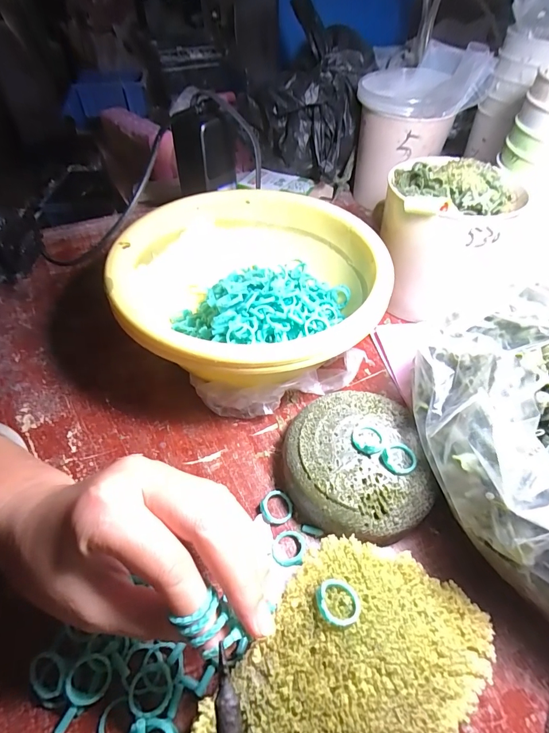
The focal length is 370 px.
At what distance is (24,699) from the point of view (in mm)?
195

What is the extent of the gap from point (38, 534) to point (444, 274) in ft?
1.13

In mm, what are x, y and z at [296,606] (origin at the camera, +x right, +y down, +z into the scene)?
(11, 123, 191)

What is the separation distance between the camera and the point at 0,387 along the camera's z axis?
32.2 cm

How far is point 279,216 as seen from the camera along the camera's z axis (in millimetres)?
389

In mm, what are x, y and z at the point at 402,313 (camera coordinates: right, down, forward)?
(129, -54, 378)

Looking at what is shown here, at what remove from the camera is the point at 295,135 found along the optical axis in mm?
499

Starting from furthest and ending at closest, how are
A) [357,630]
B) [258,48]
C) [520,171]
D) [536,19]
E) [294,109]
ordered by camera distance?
[258,48] > [294,109] > [536,19] > [520,171] > [357,630]

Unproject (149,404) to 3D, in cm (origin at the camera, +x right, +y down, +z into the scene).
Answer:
(-10.7, 3.2, 31.5)

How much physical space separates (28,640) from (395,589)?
0.21 m

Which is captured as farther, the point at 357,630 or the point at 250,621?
the point at 357,630

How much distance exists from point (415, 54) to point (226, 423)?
2.143 feet

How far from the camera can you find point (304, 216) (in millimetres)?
378

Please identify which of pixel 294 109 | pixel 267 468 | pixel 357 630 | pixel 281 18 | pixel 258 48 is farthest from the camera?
pixel 258 48

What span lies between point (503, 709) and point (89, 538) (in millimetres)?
228

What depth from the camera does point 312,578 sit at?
20.1cm

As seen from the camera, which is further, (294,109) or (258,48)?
(258,48)

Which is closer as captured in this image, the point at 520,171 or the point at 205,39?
the point at 520,171

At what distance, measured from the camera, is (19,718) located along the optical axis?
19.0cm

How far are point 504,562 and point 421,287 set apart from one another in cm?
23.3

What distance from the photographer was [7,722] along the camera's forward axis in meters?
0.19

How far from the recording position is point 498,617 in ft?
0.73
